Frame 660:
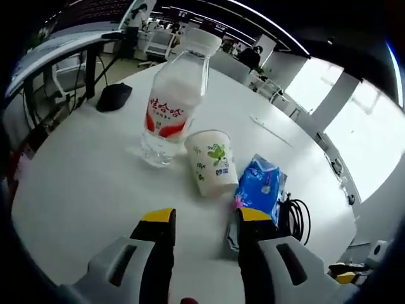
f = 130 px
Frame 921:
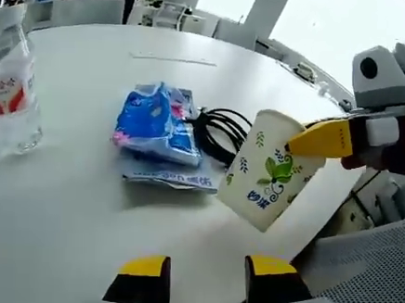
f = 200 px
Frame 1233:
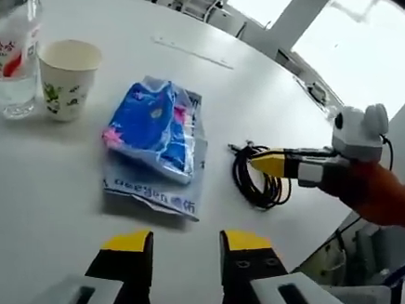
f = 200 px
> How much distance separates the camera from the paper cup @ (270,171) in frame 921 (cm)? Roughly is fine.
14
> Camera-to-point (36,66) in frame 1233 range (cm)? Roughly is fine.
13
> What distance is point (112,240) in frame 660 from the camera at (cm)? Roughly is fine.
9
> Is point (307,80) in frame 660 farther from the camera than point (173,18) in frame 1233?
Yep
